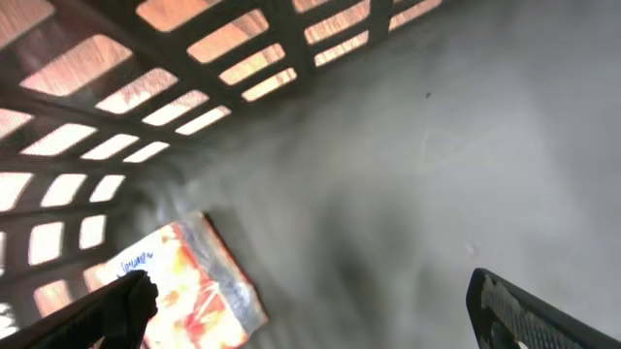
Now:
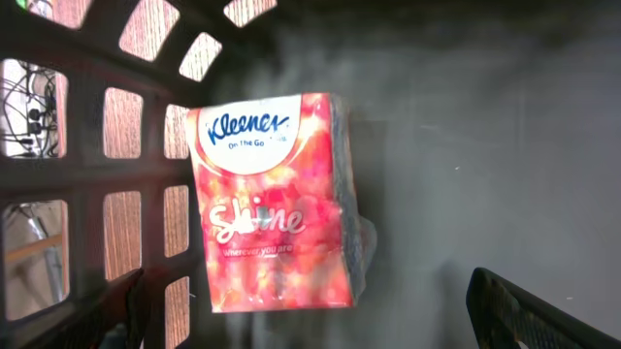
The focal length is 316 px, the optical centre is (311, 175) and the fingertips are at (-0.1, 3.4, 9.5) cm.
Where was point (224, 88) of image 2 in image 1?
[122, 235]
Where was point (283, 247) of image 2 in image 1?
[191, 325]
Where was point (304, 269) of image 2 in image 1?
[208, 334]
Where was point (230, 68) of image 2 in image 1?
[119, 222]
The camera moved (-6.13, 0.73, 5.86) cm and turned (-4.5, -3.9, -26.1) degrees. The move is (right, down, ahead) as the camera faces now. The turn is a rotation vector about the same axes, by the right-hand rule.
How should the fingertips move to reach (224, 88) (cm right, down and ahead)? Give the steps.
Same point in image 1: (122, 235)
Lens distortion: small
Without the rotation = (122, 235) rotated by (4.5, 3.9, 26.1) degrees = (148, 128)
Disparity in x = 148 − 224 = -76 px
Pixels from centre = 148 − 311 = -163 px
Depth = (focal length × move right − pixels from centre × move ahead) ÷ disparity = (316 × (-6.13) − (-163) × 5.86) ÷ (-76) = (-1937.08 − (-955.18)) ÷ (-76) = -981.9 ÷ (-76) = 12.9 cm
Right of the camera = (x − centre x) × depth ÷ focal length = (224 − 311) × 12.9 ÷ 316 = -3.6 cm
Down from the camera = (y − centre y) × depth ÷ focal length = (88 − 175) × 12.9 ÷ 316 = -3.6 cm
Offset = (right, down, depth) − fingertips = (-3.6, -3.6, 12.9) − (-0.1, 3.4, 9.5) = (-3.5, -7.0, 3.4) cm
Would closing now pinch that exact spot? no
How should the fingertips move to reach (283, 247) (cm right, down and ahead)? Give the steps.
Same point in image 1: (191, 325)
Lens distortion: small
Without the rotation = (191, 325) rotated by (4.5, 3.9, 26.1) degrees = (172, 234)
Disparity in x = 172 − 283 = -111 px
Pixels from centre = 172 − 311 = -139 px
Depth = (focal length × move right − pixels from centre × move ahead) ÷ disparity = (316 × (-6.13) − (-139) × 5.86) ÷ (-111) = (-1937.08 − (-814.54)) ÷ (-111) = -1122.54 ÷ (-111) = 10.1 cm
Right of the camera = (x − centre x) × depth ÷ focal length = (283 − 311) × 10.1 ÷ 316 = -0.9 cm
Down from the camera = (y − centre y) × depth ÷ focal length = (247 − 175) × 10.1 ÷ 316 = 2.3 cm
Offset = (right, down, depth) − fingertips = (-0.9, 2.3, 10.1) − (-0.1, 3.4, 9.5) = (-0.8, -1.1, 0.6) cm
Would closing now pinch that exact spot? maybe
